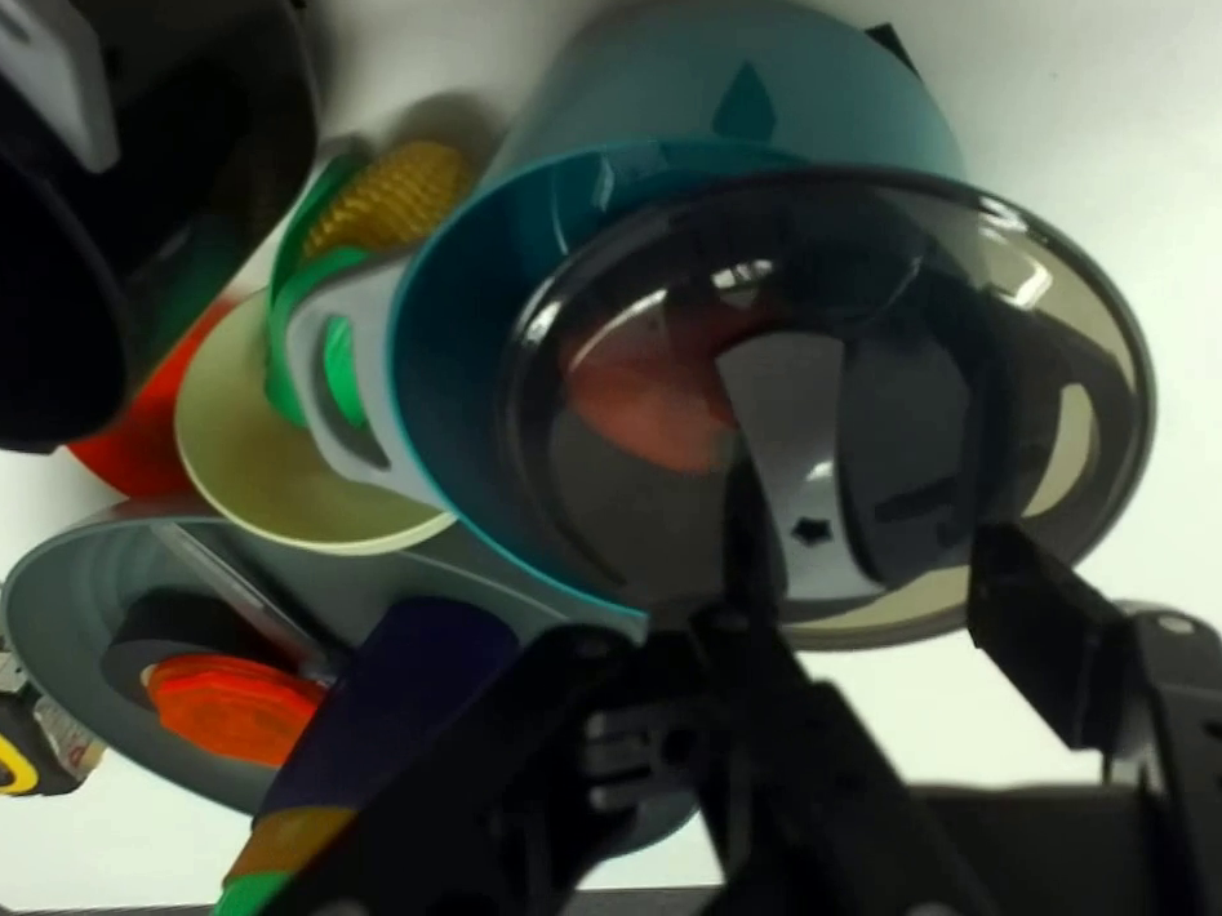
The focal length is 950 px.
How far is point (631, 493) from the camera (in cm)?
16.7
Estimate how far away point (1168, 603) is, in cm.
30.8
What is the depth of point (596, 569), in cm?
18.4
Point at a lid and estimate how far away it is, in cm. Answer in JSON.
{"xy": [823, 378], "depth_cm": 14.6}
